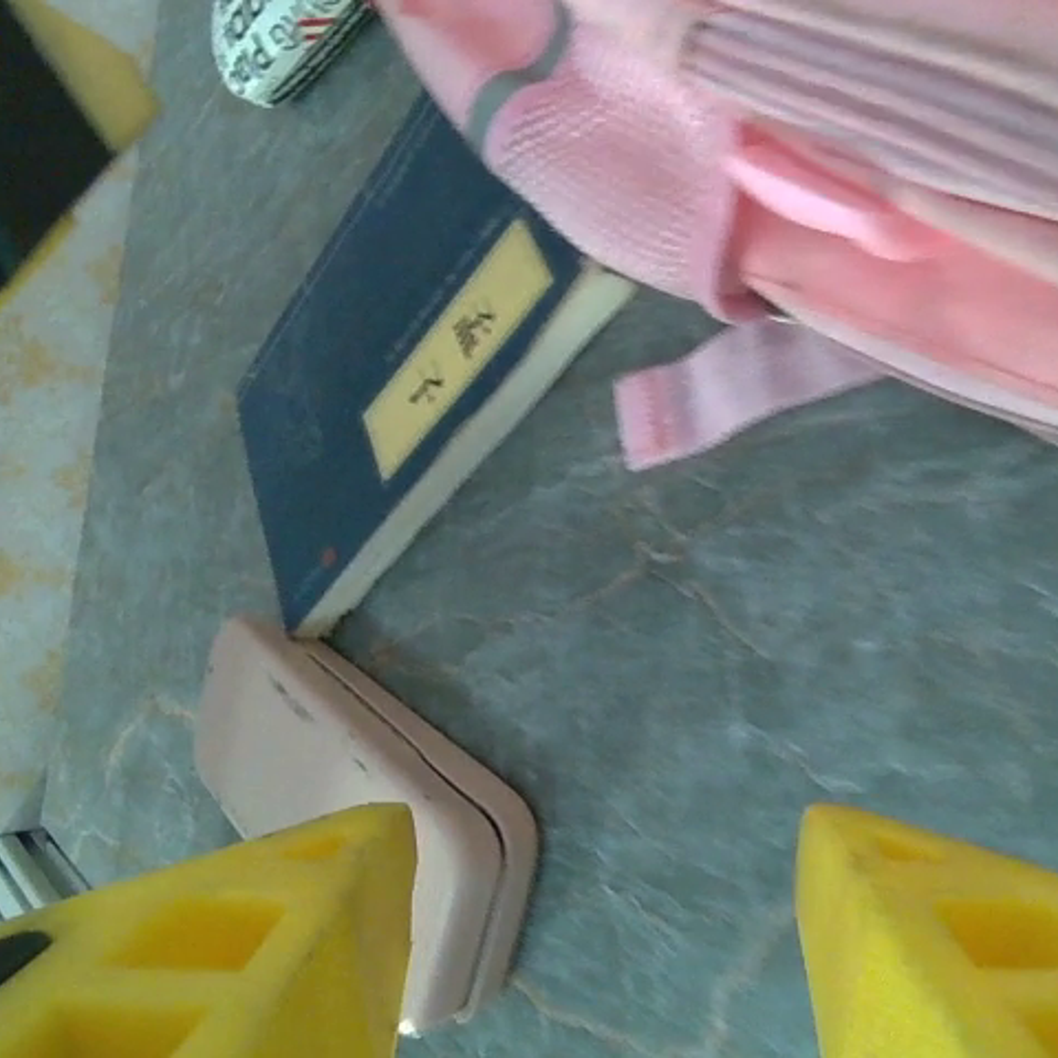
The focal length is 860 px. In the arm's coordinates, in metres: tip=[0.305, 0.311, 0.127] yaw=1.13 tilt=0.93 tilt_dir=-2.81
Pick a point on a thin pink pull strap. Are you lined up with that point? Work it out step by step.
Thin pink pull strap: pixel (761, 369)
Where the gripper would land if lowered vertically: (976, 759)
Error right in the picture: about -0.044 m
Error up in the picture: about 0.090 m
Picture right, in the arm's axes = (cos(yaw), sin(yaw)) = (cos(1.13), sin(1.13)) = (0.427, 0.904)
Picture up, in the arm's axes = (-sin(yaw), cos(yaw)) = (-0.904, 0.427)
Move = error right * picture right + error up * picture up = -0.044 * (0.427, 0.904) + 0.090 * (-0.904, 0.427) = (-0.100, -0.001) m
Target = tip + move = (0.305, 0.311) + (-0.100, -0.001) = (0.205, 0.310) m
Distance to move = sqrt((-0.100)^2 + (-0.001)^2) = 0.100 m
Lined up (within 0.02 m)? 0.100 >= 0.02, so no
